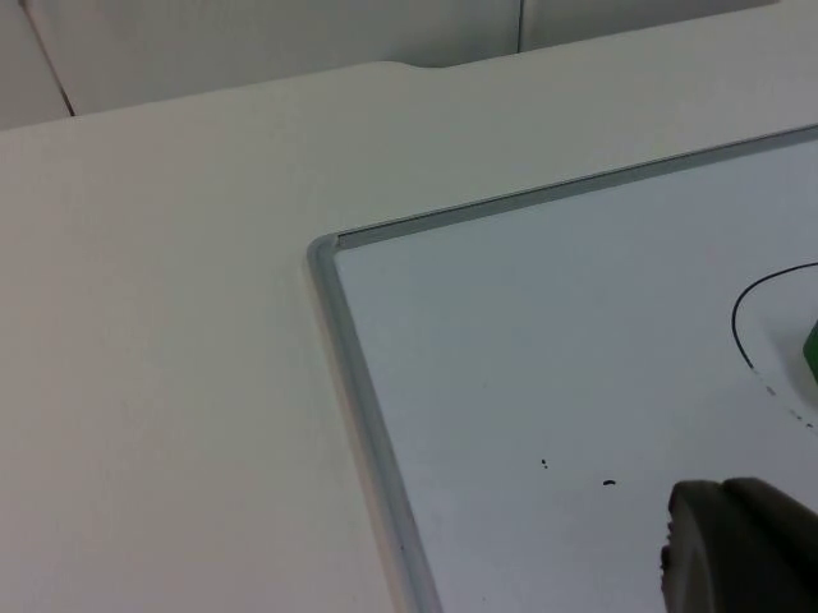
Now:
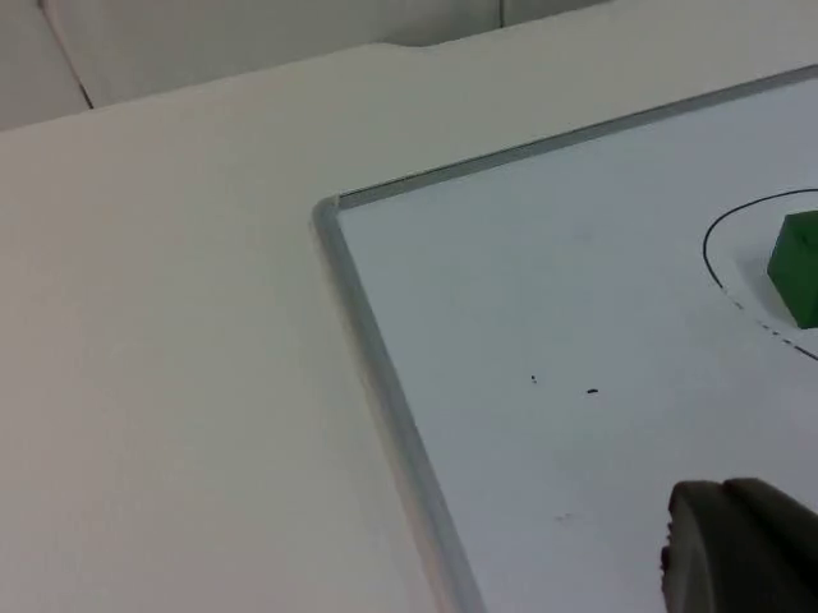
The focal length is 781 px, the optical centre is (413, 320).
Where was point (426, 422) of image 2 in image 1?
[422, 507]
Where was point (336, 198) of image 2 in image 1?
[334, 237]
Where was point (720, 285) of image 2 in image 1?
[749, 364]
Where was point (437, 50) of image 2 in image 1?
[450, 74]
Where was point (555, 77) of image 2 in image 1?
[575, 112]
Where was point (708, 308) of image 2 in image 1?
[737, 390]
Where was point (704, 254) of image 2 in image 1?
[733, 326]
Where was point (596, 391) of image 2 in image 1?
[612, 482]
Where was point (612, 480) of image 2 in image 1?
[629, 592]
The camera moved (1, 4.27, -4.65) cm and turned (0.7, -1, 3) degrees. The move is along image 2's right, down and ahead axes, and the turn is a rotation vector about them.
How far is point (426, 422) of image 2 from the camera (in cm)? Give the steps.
In image 1: (422, 507)
Lens distortion: small
Without the rotation = (422, 507) rotated by (-0.7, 1, -3) degrees = (446, 516)
Shift in y = 516 - 422 = 94 px
Pixels from centre = 516 - 320 = 196 px
Depth = (focal length * move down - pixels from centre * move ahead) / shift = (781 * 4.27 - 196 * (-4.65)) / 94 = (3334.87 - (-911.4)) / 94 = 4246.27 / 94 = 45.2 cm
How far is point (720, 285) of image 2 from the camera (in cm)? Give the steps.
In image 1: (749, 364)
Lens distortion: small
Without the rotation = (749, 364) rotated by (-0.7, 1, -3) degrees = (768, 356)
Shift in y = 356 - 285 = 71 px
Pixels from centre = 356 - 320 = 36 px
Depth = (focal length * move down - pixels from centre * move ahead) / shift = (781 * 4.27 - 36 * (-4.65)) / 71 = (3334.87 - (-167.4)) / 71 = 3502.27 / 71 = 49.3 cm
